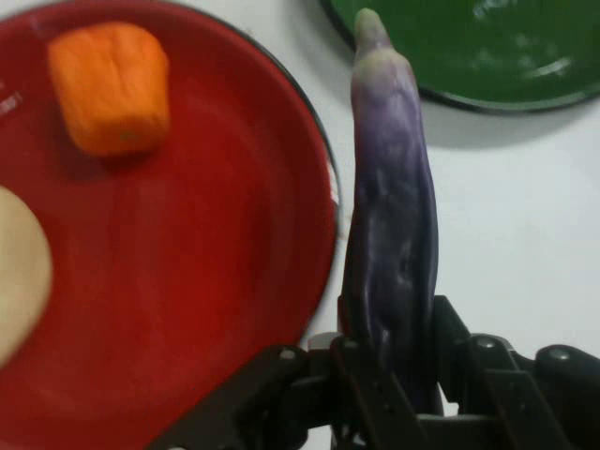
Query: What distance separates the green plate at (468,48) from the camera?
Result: 13.2 inches
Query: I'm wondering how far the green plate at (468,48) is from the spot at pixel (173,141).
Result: 7.1 inches
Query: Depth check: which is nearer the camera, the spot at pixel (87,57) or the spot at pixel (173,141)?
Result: the spot at pixel (87,57)
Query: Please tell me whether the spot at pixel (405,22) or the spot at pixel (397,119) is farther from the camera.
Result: the spot at pixel (405,22)
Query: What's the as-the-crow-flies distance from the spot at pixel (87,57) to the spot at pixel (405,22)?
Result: 7.1 inches
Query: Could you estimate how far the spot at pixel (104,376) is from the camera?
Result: 11.8 inches
